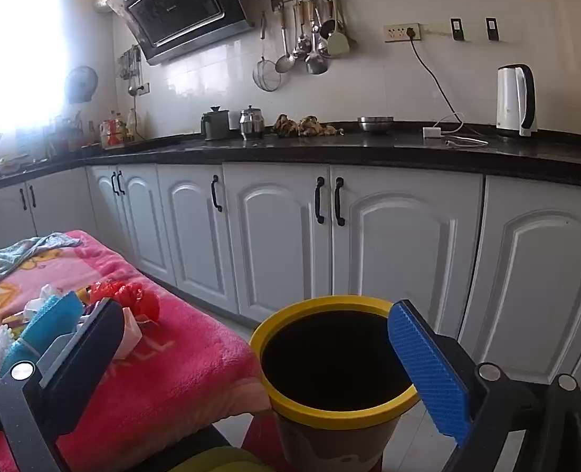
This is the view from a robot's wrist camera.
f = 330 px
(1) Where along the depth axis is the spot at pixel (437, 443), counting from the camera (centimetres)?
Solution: Approximately 69 cm
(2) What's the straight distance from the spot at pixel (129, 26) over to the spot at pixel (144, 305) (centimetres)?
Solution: Approximately 204 cm
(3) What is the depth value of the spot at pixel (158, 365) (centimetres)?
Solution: Approximately 34 cm
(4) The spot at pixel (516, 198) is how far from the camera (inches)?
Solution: Approximately 23 in
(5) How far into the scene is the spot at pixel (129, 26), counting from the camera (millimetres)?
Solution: Approximately 1580 mm
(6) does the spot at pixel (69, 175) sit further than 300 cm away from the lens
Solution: No
